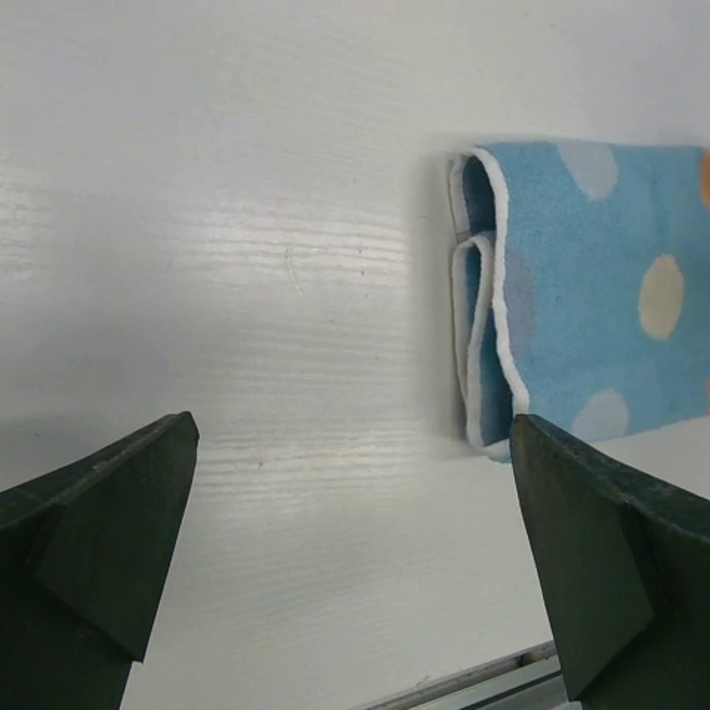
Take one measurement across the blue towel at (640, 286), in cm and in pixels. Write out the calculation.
True size ~ 14.2 cm
Edges: (636, 147), (646, 430)
Apparent size = sqrt((646 - 636)**2 + (430 - 147)**2) = 283 px
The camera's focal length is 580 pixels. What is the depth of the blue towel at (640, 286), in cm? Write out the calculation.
Distance from the camera = focal length * true size / apparent size = 580 * 14.2 / 283 = 29.1 cm
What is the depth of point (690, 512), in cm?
8.1
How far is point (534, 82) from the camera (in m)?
0.266
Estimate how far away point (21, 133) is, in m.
0.166
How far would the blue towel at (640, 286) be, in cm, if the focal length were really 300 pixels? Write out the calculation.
Distance from the camera = focal length * true size / apparent size = 300 * 14.2 / 283 = 15.1 cm
